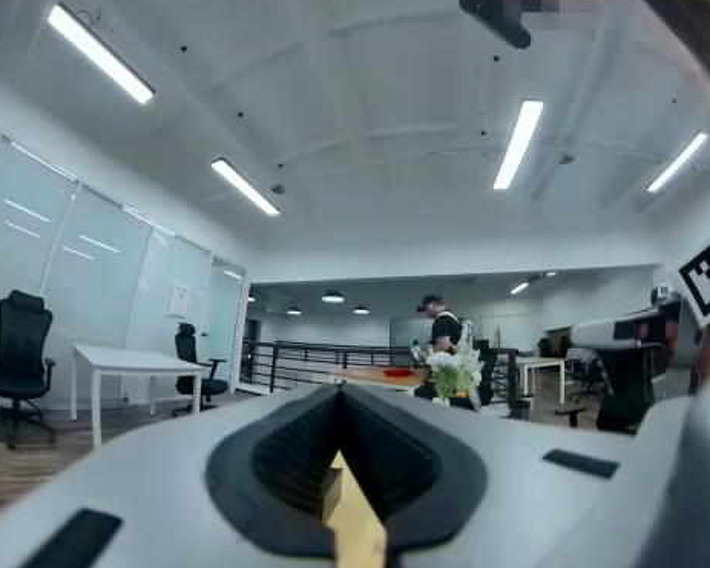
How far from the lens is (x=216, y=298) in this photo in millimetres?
3443

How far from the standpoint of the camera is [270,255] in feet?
13.684

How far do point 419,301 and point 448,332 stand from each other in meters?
3.469

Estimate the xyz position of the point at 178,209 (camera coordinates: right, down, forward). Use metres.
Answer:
(-2.483, -1.046, 2.649)

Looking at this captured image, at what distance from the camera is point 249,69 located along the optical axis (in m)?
1.725

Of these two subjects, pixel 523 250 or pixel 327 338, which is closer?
pixel 523 250

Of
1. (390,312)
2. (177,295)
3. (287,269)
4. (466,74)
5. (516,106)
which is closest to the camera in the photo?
(466,74)

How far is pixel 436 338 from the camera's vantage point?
6.737 ft

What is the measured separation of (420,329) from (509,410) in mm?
2969

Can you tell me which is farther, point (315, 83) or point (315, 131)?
point (315, 131)

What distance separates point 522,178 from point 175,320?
222.73 inches

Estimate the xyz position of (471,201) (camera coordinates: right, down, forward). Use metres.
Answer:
(1.965, -1.353, 3.554)

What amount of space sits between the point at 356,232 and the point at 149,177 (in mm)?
3205

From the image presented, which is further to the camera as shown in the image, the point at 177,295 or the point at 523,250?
the point at 523,250

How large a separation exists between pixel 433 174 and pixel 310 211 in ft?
7.501

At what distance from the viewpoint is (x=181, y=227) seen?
2.719 meters

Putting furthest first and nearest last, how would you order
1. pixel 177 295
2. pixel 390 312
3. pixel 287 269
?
pixel 390 312, pixel 287 269, pixel 177 295

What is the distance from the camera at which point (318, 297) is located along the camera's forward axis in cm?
600.4

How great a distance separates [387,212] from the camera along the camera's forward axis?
383.6 cm

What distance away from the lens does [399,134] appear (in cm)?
271.2

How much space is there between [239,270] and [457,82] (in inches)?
169.55

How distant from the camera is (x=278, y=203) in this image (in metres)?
3.943

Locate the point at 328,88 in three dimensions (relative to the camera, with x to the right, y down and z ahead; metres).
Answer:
(-0.253, -2.162, 2.065)
